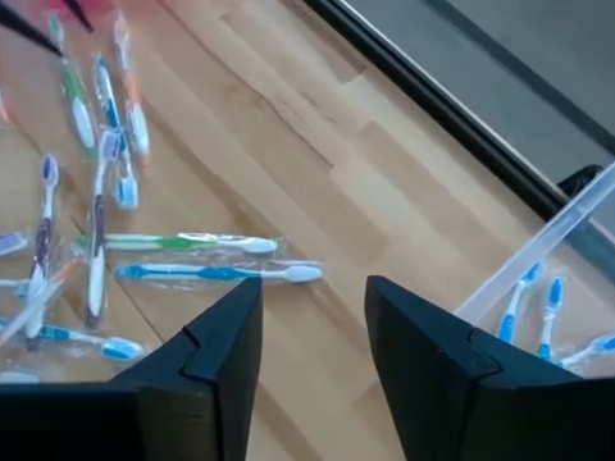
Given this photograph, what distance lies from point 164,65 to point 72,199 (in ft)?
0.583

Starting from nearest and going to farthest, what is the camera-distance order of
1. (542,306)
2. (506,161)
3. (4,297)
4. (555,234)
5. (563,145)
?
1. (555,234)
2. (4,297)
3. (542,306)
4. (506,161)
5. (563,145)

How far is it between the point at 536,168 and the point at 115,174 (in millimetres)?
427

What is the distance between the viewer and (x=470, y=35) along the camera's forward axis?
5.516 feet

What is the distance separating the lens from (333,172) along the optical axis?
1.399ft

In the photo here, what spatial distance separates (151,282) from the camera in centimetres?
36.6

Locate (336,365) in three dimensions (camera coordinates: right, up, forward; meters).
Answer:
(0.024, -0.116, 0.362)

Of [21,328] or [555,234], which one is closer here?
[555,234]

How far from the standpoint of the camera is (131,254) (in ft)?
1.217

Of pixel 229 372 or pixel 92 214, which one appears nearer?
pixel 229 372

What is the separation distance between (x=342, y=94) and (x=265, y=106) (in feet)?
0.284

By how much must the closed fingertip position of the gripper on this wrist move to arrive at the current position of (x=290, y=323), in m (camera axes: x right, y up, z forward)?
(-0.020, -0.065, 0.261)

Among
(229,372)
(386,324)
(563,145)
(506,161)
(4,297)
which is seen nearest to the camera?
(229,372)

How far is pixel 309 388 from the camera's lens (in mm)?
353

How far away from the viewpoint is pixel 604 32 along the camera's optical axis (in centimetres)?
175.9

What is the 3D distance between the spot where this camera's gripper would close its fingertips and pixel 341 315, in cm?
27.6

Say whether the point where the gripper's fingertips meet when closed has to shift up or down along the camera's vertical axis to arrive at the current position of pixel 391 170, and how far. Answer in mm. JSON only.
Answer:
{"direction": "up", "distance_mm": 79}

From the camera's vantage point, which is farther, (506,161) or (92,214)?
(506,161)

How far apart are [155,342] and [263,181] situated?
18.0 centimetres

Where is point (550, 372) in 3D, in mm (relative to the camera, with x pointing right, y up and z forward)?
(36, -21, 65)

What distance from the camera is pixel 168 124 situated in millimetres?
424

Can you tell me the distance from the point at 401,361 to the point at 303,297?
297 mm

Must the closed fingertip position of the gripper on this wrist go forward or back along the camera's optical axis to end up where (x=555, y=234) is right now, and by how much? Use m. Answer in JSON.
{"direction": "forward", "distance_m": 0.159}

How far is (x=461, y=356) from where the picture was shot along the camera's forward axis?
0.221ft

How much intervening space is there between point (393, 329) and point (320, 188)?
1.104 feet

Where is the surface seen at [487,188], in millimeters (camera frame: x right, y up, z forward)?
(184, 43, 438)

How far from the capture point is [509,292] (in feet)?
1.303
